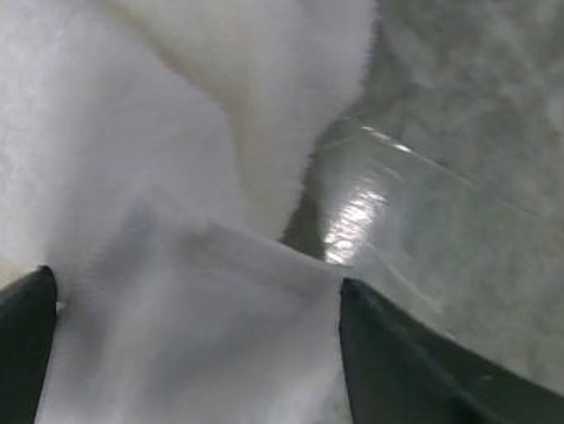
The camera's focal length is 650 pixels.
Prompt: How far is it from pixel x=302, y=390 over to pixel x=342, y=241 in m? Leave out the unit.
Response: 0.074

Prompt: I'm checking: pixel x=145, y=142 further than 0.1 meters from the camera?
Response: Yes

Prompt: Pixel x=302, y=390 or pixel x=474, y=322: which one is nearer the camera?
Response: pixel x=302, y=390

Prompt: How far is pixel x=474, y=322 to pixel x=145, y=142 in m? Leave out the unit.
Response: 0.140

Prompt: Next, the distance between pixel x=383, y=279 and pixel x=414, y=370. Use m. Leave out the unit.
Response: 0.138

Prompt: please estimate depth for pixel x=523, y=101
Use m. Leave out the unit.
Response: 0.218

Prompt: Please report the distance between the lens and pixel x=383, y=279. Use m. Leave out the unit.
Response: 0.231

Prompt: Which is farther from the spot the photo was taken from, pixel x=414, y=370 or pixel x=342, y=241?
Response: pixel x=342, y=241

